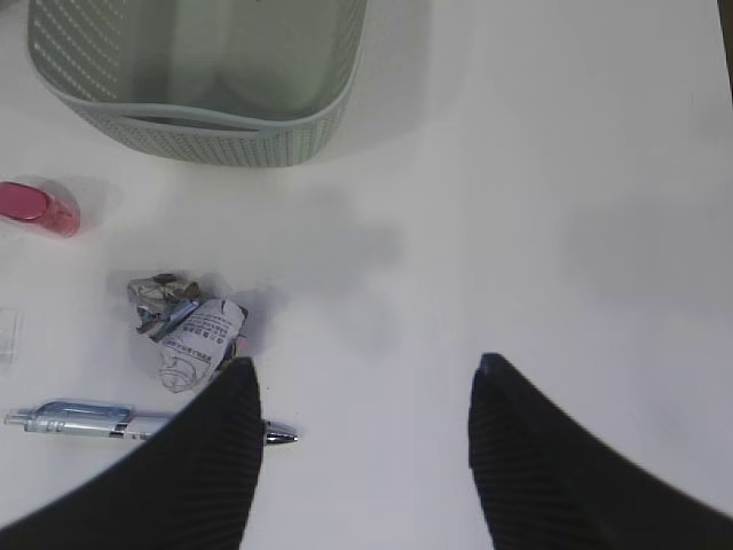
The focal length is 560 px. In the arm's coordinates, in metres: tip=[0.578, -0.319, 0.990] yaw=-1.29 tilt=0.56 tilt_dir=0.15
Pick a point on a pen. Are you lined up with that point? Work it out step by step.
Pen: pixel (104, 423)
Where the gripper would land: (328, 344)
Error right in the image ~ -0.116 m
Error up in the image ~ -0.038 m
Image right, in the arm's axes = (cos(yaw), sin(yaw)) = (cos(-1.29), sin(-1.29)) = (0.277, -0.961)
Image up, in the arm's axes = (-sin(yaw), cos(yaw)) = (0.961, 0.277)
Move = error right * image right + error up * image up = -0.116 * (0.277, -0.961) + (-0.038) * (0.961, 0.277) = (-0.069, 0.101) m
New position = tip + move = (0.578, -0.319) + (-0.069, 0.101) = (0.509, -0.218) m
Distance to move = sqrt((-0.069)**2 + 0.101**2) = 0.122 m
Lined up (within 0.02 m)? 0.122 >= 0.02, so no
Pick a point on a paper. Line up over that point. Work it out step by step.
Paper: pixel (187, 325)
Where the gripper would land: (328, 344)
Error right in the image ~ -0.075 m
Error up in the image ~ 0.011 m
Image right, in the arm's axes = (cos(yaw), sin(yaw)) = (cos(-1.29), sin(-1.29)) = (0.277, -0.961)
Image up, in the arm's axes = (-sin(yaw), cos(yaw)) = (0.961, 0.277)
Move = error right * image right + error up * image up = -0.075 * (0.277, -0.961) + 0.011 * (0.961, 0.277) = (-0.010, 0.075) m
New position = tip + move = (0.578, -0.319) + (-0.010, 0.075) = (0.568, -0.244) m
Distance to move = sqrt((-0.010)**2 + 0.075**2) = 0.076 m
Lined up before moving (within 0.02 m)? 0.076 >= 0.02, so no
